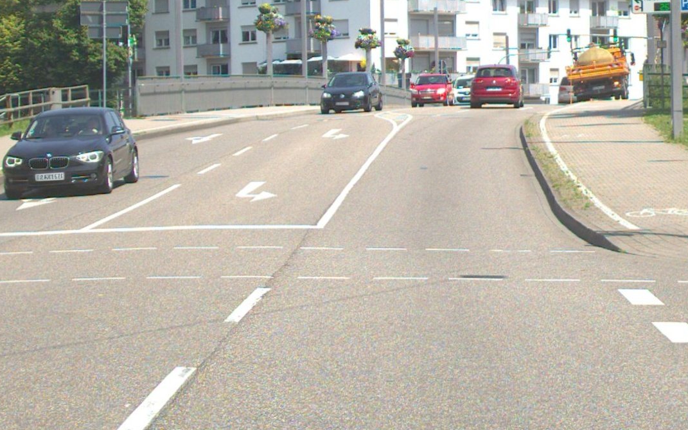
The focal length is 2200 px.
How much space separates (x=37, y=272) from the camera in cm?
2280

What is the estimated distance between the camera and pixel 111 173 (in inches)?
1457

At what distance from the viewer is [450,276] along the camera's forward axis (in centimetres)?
2127

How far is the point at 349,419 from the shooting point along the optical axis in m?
11.5

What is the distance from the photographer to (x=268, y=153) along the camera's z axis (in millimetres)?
47786

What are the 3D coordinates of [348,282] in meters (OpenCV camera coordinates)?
(0.04, 0.62, 20.45)

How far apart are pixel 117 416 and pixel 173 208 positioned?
21.1 metres

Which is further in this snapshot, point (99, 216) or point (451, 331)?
point (99, 216)

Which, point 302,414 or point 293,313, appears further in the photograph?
point 293,313

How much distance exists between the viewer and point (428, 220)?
2989cm

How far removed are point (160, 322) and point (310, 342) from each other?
1.87 metres

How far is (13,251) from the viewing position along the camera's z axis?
25.8 meters

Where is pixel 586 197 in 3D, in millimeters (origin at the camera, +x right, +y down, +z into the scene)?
(3614, -254, 32700)

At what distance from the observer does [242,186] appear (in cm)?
3754

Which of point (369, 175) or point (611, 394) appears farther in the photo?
point (369, 175)

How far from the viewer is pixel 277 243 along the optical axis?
2576cm

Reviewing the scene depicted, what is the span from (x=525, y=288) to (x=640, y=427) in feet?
28.9

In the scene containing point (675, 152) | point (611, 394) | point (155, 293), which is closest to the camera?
point (611, 394)

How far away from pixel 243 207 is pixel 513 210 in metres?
3.96

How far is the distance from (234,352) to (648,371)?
2929 mm

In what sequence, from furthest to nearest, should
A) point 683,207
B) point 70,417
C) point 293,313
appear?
1. point 683,207
2. point 293,313
3. point 70,417

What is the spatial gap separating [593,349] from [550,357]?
1.87ft

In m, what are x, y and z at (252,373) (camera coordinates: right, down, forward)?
(-0.55, 0.96, 13.49)
